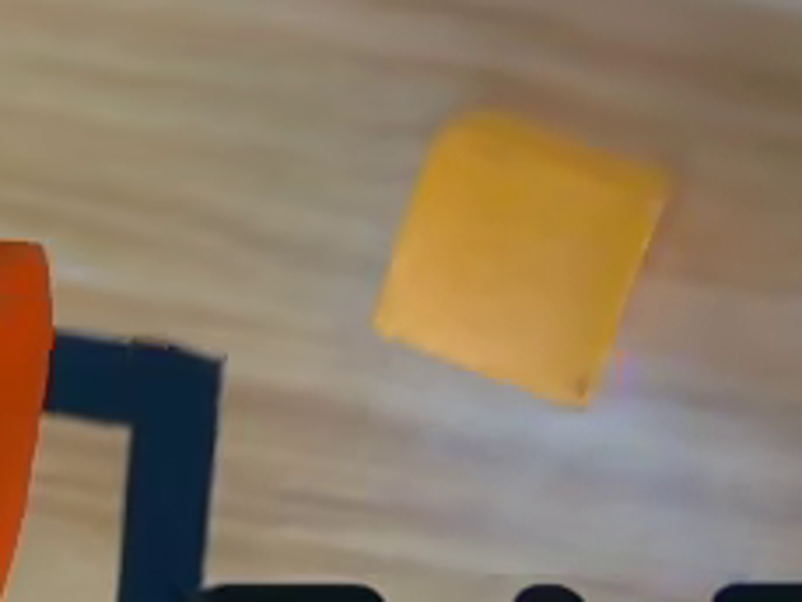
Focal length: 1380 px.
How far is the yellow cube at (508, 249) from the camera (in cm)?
22.6
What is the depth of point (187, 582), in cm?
29.6
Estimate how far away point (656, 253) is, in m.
0.263
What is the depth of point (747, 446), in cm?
26.4
